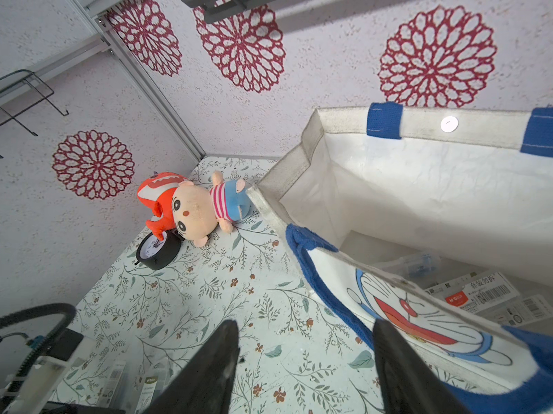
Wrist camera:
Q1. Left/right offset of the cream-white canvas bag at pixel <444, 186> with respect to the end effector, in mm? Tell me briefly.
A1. It comes to 147 millimetres right.

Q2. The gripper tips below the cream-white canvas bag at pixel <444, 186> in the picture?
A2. Yes.

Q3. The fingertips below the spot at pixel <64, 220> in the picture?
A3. Yes.

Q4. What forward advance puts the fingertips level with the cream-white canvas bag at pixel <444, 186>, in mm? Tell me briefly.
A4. Looks like 169 millimetres.

